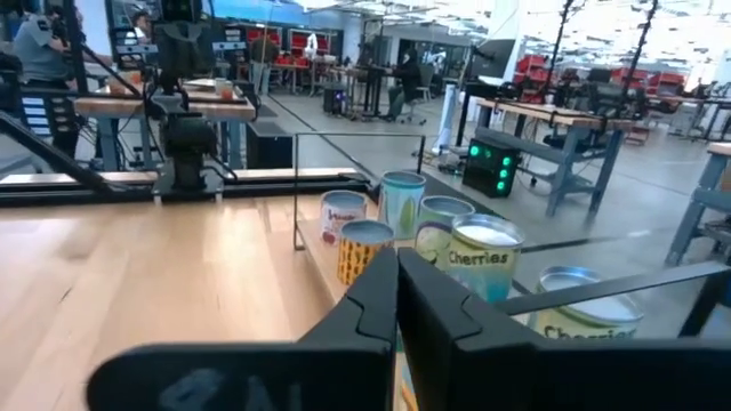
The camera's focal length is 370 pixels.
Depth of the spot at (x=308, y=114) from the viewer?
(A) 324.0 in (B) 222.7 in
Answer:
B
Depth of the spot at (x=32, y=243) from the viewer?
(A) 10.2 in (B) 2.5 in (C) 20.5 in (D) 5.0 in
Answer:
C
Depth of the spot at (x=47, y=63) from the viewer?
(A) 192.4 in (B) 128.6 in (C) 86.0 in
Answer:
C
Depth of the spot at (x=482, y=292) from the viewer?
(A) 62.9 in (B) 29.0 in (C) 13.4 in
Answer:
C
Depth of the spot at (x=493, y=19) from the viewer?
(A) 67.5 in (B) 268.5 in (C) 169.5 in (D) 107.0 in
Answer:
C
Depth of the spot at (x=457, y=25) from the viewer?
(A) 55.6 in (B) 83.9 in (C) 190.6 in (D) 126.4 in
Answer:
C
